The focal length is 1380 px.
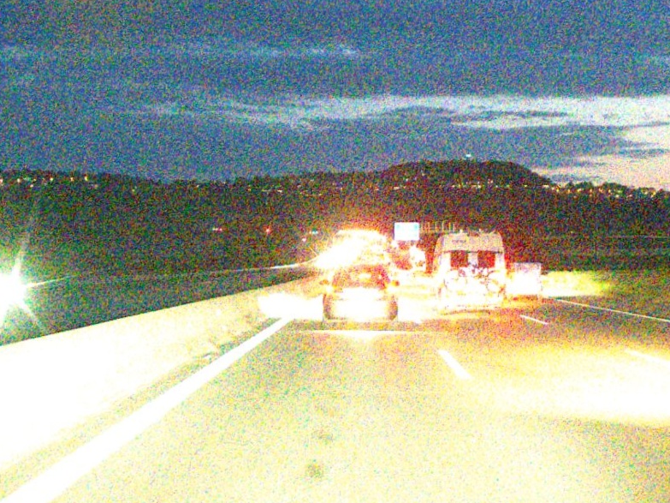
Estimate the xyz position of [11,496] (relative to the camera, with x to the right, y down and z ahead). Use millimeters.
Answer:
(-2093, 1509, 8979)

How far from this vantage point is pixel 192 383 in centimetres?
1728

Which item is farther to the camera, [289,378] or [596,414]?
[289,378]

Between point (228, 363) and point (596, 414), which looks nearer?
point (596, 414)

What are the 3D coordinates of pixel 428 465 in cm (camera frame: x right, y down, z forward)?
(72, 156, 1055)

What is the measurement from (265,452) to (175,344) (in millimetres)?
9986

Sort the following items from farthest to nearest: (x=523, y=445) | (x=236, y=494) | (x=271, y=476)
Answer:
(x=523, y=445)
(x=271, y=476)
(x=236, y=494)

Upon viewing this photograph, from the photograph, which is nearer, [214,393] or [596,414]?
[596,414]

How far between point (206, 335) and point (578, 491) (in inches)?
631

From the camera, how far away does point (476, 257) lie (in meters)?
41.1

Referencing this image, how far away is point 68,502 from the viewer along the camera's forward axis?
8860 mm

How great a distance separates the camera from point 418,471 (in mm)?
10170

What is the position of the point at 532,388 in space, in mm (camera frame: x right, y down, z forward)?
(2452, 1616, 17072)

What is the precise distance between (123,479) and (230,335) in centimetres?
1807

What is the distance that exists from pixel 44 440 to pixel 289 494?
339 cm

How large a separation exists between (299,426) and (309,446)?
153cm

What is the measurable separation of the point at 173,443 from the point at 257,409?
278 cm

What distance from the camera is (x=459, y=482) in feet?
32.1

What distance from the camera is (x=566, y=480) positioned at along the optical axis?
9.86 m

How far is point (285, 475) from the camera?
32.5 feet

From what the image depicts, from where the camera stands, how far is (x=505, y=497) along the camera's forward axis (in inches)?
357

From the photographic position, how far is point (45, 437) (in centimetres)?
1181

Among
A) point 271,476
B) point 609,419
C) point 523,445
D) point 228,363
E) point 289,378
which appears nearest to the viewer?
point 271,476
